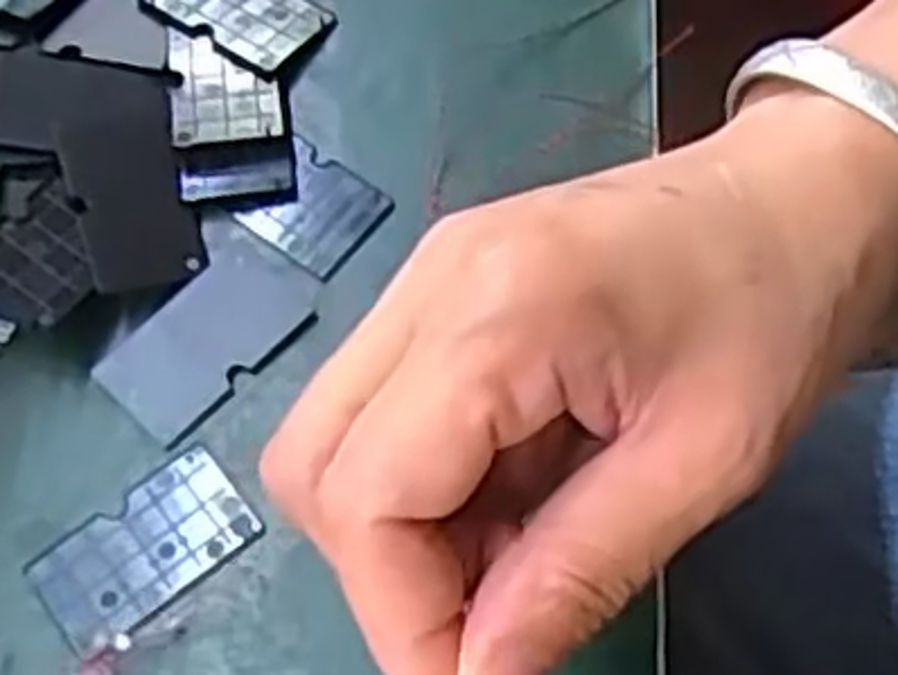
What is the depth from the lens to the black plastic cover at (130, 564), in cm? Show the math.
Opposite edges: (50, 621), (236, 487)
True size across the line of sight ≈ 5.2 cm
Size in pixels = √((236 - 50)² + (621 - 487)²) = 229 px
Focal length ≈ 1400 px
Depth = focal length · true size / size in pixels = 1400 · 5.2 / 229 = 31.8 cm
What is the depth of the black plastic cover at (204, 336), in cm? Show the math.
Opposite edges: (279, 255), (137, 424)
True size across the line of sight ≈ 5.4 cm
Size in pixels = √((279 - 137)² + (424 - 255)²) = 221 px
Depth = focal length · true size / size in pixels = 1400 · 5.4 / 221 = 34.2 cm
